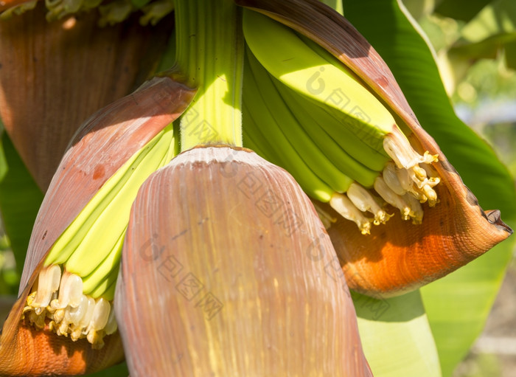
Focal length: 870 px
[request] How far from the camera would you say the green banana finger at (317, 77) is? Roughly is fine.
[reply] 40 centimeters
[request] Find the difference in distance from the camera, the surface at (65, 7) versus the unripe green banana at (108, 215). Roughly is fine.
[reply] 7 centimeters
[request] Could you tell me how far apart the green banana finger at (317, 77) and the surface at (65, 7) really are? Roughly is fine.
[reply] 16 centimeters
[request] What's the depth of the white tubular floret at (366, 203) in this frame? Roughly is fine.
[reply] 44 centimeters
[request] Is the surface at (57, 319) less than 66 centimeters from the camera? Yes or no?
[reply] yes
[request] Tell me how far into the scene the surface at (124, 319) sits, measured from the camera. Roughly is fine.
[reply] 36 centimeters
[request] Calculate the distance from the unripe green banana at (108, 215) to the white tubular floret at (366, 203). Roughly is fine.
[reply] 13 centimeters
